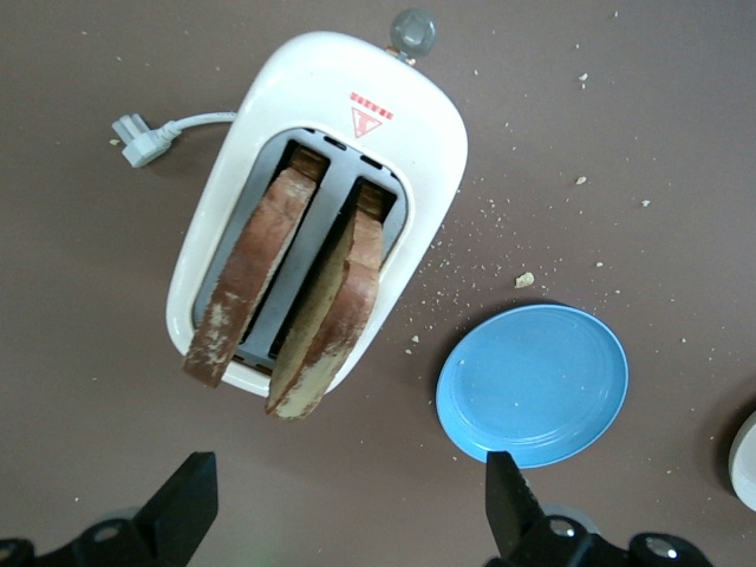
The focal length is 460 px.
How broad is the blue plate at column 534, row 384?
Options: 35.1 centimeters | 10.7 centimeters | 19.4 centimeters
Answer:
19.4 centimeters
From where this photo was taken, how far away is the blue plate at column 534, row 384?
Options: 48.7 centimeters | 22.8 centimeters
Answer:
48.7 centimeters
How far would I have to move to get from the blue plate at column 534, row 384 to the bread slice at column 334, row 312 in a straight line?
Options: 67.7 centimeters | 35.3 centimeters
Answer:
35.3 centimeters
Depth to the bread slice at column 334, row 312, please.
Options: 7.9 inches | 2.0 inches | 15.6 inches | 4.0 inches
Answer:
7.9 inches
